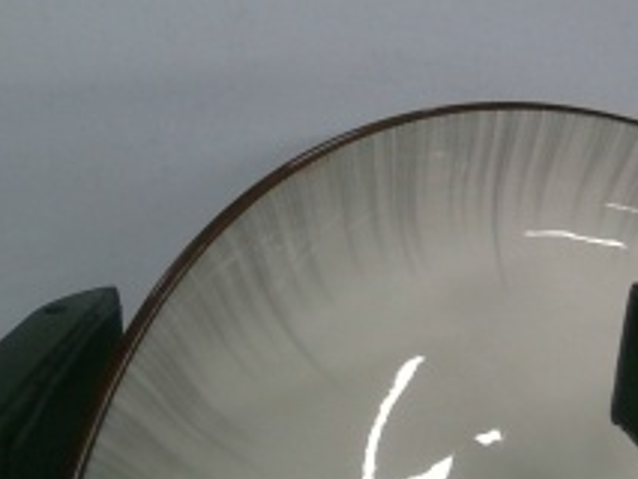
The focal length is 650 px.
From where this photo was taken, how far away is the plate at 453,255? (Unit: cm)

13.0 centimetres.

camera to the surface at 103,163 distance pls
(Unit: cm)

14.0 centimetres.

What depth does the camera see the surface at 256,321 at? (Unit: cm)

10.9 centimetres.

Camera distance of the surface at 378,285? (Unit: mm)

124 millimetres.

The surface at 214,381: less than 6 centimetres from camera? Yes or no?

No.

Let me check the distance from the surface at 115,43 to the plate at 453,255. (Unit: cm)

9.6 centimetres.

